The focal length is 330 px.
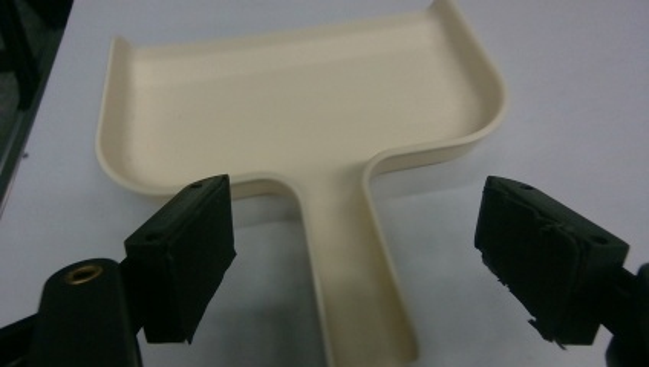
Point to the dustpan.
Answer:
[306,115]

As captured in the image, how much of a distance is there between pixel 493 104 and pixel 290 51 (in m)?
0.11

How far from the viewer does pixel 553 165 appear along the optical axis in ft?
0.48

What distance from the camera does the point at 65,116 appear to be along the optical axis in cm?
16.0

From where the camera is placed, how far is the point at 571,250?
6.5 cm

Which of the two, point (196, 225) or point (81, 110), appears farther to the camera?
point (81, 110)

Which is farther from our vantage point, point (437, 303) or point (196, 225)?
point (437, 303)

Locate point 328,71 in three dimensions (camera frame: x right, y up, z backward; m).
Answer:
(0.003, 0.059, -0.173)

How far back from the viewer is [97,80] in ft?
0.56

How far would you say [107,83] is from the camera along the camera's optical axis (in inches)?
6.14

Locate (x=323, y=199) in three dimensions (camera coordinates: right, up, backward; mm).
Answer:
(0, -7, -139)

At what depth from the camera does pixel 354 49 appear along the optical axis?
18.1cm

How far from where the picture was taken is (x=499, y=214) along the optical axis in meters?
0.09

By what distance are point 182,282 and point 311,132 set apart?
101mm

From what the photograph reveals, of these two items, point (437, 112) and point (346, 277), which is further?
point (437, 112)

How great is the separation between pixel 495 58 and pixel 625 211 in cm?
9.6

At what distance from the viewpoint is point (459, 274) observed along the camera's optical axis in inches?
4.90
